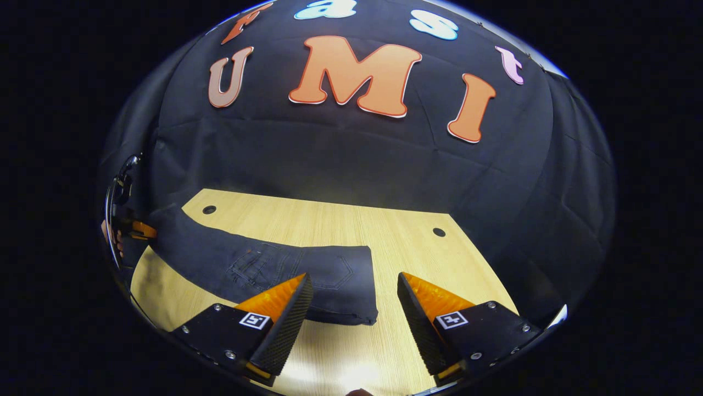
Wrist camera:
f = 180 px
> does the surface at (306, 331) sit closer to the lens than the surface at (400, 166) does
Yes
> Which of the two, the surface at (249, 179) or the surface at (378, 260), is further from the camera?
surface at (249, 179)
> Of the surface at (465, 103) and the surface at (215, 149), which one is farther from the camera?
surface at (215, 149)
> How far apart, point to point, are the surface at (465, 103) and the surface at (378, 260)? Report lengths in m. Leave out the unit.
0.638
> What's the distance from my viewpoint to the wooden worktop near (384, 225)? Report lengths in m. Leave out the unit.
0.607
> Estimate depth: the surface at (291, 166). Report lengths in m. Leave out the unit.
0.582
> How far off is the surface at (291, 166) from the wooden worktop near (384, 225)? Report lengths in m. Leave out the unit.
0.401
